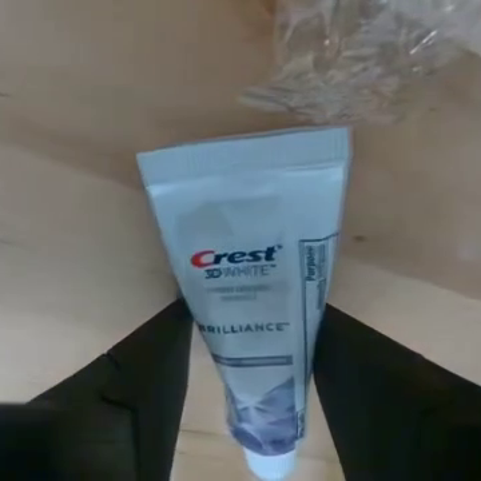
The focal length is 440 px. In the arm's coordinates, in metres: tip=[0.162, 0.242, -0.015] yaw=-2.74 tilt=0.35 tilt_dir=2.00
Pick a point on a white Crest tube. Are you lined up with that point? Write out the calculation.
White Crest tube: pixel (243, 289)
Spot straight below the gripper: (258, 318)
Error right in the picture ≈ -0.007 m
Error up in the picture ≈ 0.026 m
Picture right, in the arm's axes = (cos(yaw), sin(yaw)) = (cos(-2.74), sin(-2.74)) = (-0.920, -0.391)
Picture up, in the arm's axes = (-sin(yaw), cos(yaw)) = (0.391, -0.920)
Move = error right · picture right + error up · picture up = -0.007 · (-0.920, -0.391) + 0.026 · (0.391, -0.920) = (0.017, -0.021) m
Goal = tip + move = (0.162, 0.242) + (0.017, -0.021) = (0.179, 0.221) m
Length of the move = √(0.017² + (-0.021)²) = 0.027 m
Lined up (within 0.02 m)? 0.027 ≥ 0.02, so no
